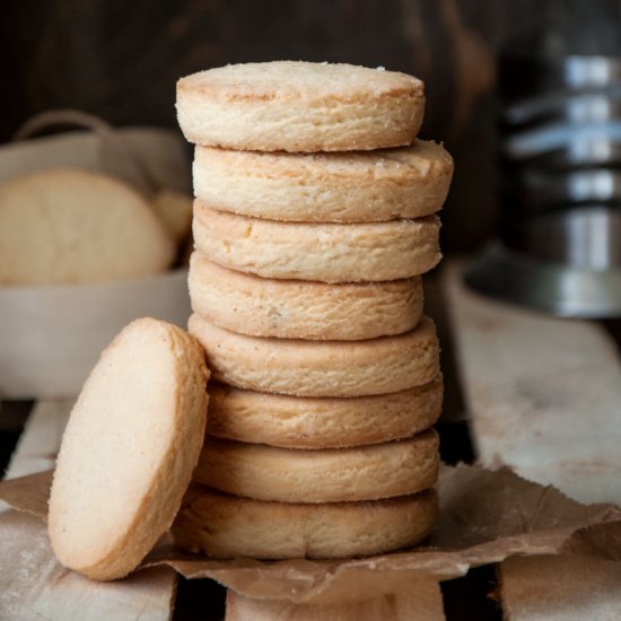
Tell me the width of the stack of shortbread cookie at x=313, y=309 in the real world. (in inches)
2.1 inches.

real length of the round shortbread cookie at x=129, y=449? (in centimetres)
6.1 centimetres.

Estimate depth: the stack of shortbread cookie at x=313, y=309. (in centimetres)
46.2 centimetres.

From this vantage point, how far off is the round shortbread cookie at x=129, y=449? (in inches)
18.2 inches.

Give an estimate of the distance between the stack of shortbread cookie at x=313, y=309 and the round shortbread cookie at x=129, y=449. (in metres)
0.054 metres.

